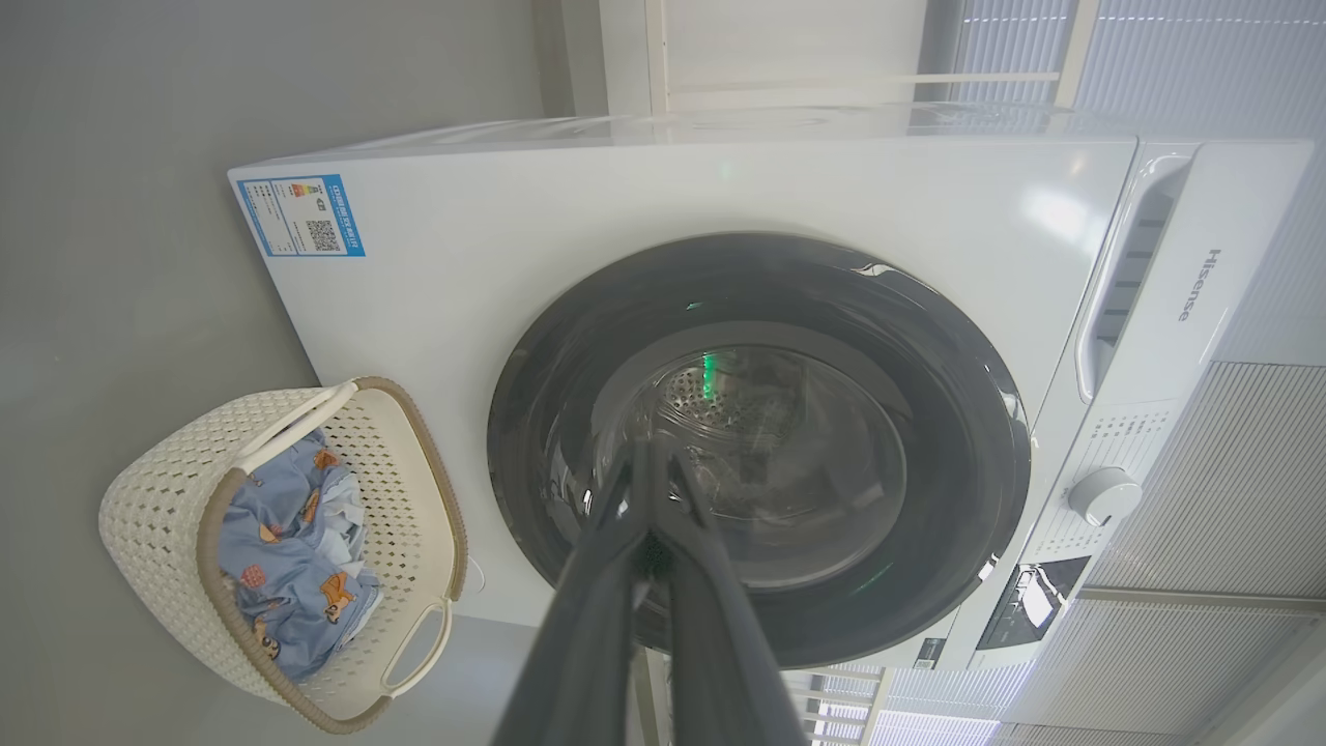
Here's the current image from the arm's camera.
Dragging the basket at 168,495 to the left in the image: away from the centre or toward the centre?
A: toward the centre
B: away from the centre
B
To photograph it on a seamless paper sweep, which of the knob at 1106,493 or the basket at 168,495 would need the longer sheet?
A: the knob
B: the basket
B
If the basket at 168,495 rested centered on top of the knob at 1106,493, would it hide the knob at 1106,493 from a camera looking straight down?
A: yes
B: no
A
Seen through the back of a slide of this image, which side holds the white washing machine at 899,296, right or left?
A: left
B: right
A
